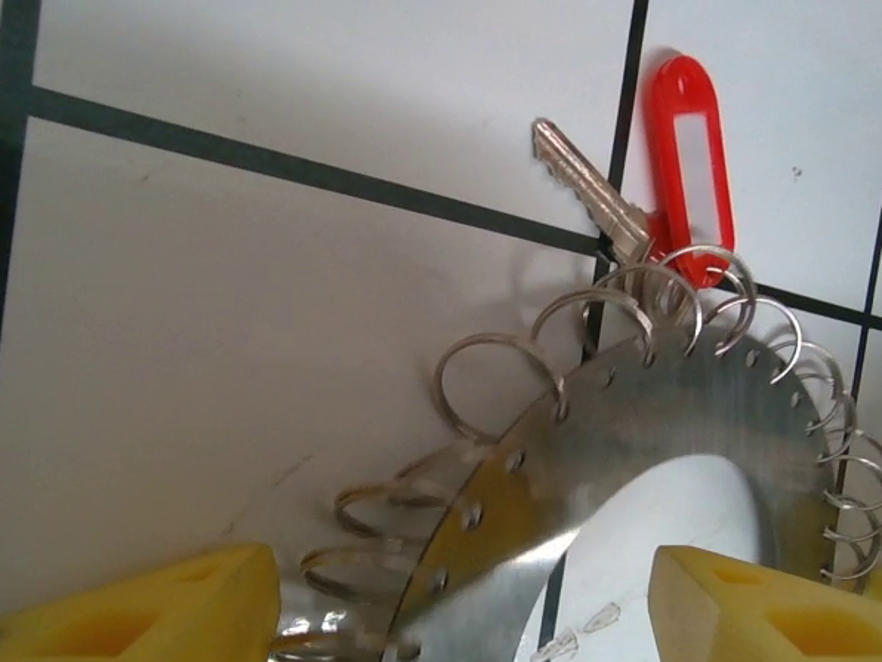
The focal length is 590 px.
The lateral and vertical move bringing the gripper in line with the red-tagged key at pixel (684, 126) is 4.8 centimetres right and 6.1 centimetres up.
